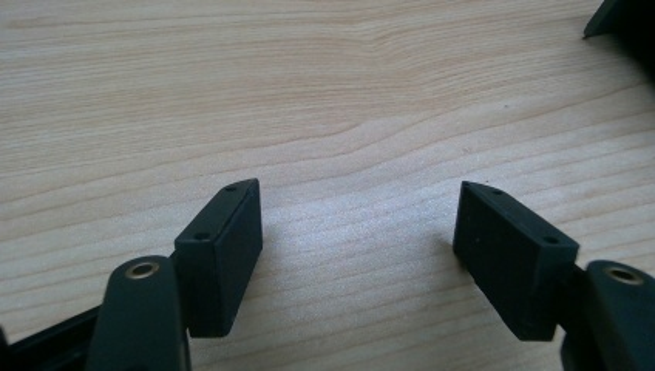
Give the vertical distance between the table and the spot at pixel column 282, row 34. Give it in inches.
0.0 inches
